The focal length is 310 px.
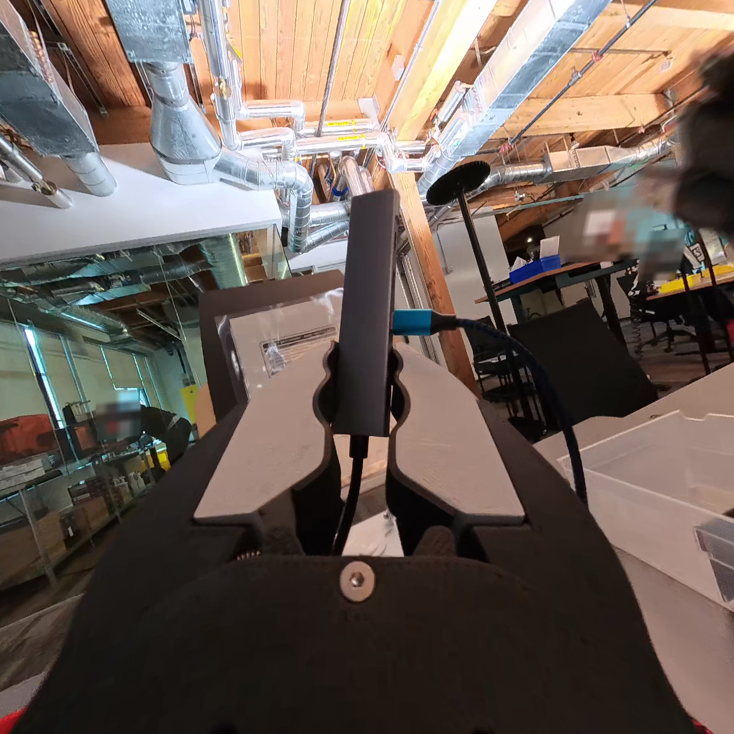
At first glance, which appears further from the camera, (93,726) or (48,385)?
(48,385)

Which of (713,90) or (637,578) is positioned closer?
(713,90)

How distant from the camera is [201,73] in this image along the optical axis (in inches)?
92.38

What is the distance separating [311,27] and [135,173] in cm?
172.0

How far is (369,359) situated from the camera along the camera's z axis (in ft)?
0.38

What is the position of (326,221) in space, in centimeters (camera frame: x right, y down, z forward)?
(-46.8, -166.7, 353.9)

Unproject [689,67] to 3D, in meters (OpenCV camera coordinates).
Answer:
(4.180, -3.887, 3.996)

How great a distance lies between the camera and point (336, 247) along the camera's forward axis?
420.0 cm

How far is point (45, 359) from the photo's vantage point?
14.335ft

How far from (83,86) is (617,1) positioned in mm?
4099

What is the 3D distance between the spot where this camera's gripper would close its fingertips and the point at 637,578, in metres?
0.41

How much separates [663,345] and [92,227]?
6294 mm

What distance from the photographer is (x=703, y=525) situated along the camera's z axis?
10.32 inches

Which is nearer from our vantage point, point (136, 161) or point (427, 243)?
point (136, 161)

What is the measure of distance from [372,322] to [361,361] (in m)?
0.02

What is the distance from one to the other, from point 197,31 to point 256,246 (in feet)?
7.61

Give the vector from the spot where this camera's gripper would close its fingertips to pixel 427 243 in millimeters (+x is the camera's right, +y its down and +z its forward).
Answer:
(615, -1249, 2999)

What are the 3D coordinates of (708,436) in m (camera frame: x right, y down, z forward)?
(0.458, 0.093, 0.412)

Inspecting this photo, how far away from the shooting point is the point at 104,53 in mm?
2053

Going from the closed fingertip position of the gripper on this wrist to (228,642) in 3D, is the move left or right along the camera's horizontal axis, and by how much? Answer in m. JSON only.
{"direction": "left", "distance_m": 0.019}

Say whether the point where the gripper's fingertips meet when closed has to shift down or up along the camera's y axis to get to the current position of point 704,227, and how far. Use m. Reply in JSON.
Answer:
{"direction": "up", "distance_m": 0.029}

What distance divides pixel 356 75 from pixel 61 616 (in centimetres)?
470.5

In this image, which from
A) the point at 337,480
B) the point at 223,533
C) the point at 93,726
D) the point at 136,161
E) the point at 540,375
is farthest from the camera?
the point at 136,161

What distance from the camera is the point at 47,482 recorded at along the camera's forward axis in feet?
9.58

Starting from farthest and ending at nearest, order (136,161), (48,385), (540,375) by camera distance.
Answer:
(48,385)
(136,161)
(540,375)

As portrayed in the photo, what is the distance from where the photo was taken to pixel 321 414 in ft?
0.29

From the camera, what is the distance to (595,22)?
9.678ft
